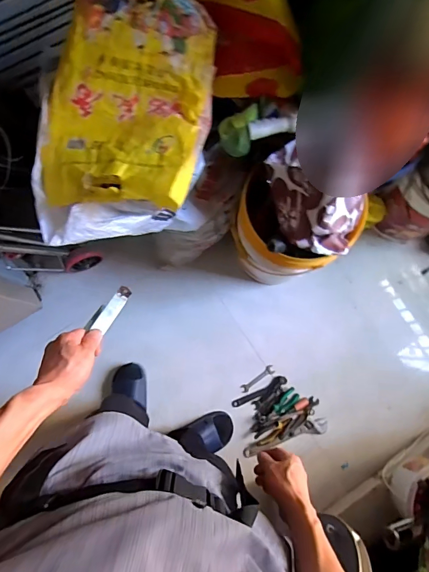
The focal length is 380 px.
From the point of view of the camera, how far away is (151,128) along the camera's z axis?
723mm

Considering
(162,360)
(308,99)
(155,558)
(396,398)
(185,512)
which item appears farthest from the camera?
(162,360)

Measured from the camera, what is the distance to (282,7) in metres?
0.643

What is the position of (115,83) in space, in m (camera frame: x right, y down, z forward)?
(-0.180, -0.368, 0.699)

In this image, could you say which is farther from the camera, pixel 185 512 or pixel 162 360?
pixel 162 360

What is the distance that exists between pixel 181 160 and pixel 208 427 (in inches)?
35.10

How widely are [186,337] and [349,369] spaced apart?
1.936ft

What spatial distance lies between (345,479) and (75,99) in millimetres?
1343

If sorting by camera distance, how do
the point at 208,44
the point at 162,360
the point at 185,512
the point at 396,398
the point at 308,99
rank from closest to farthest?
the point at 185,512 < the point at 208,44 < the point at 308,99 < the point at 396,398 < the point at 162,360

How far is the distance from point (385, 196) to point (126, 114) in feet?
2.843

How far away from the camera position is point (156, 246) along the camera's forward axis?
4.396 feet

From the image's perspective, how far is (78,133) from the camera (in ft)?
2.468

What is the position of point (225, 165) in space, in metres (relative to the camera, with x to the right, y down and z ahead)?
(0.028, -0.320, 1.024)

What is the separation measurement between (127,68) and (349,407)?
1.195 meters

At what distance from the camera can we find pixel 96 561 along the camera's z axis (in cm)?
23.3

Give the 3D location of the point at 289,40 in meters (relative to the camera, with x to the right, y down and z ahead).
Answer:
(0.132, -0.431, 0.673)

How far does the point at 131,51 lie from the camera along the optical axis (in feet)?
2.222

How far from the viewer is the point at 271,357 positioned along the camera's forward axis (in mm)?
1343

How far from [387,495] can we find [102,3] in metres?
1.461

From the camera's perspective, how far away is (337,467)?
1.293 m

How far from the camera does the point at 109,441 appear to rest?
51.7cm

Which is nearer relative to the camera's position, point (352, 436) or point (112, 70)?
point (112, 70)

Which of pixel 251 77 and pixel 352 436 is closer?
pixel 251 77
